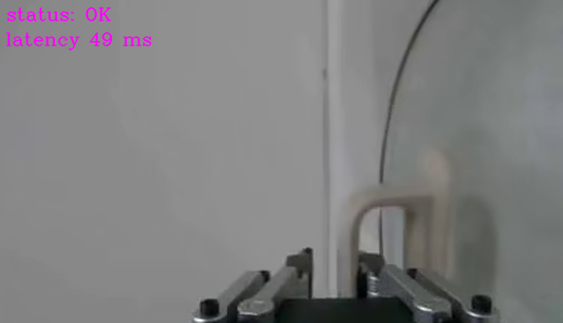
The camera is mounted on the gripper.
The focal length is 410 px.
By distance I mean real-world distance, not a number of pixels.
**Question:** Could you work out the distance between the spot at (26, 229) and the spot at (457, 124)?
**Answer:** 0.514 meters

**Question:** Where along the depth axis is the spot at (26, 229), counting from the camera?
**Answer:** 0.517 meters

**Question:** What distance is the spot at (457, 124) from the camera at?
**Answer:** 0.217 meters

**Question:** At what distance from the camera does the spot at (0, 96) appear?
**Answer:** 0.496 meters

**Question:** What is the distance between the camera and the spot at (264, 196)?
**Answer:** 0.554 meters

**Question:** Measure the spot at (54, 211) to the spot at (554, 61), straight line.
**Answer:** 0.541 meters

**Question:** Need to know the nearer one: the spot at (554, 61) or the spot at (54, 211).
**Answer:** the spot at (554, 61)

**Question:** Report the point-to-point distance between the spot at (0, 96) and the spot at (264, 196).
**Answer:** 0.331 meters

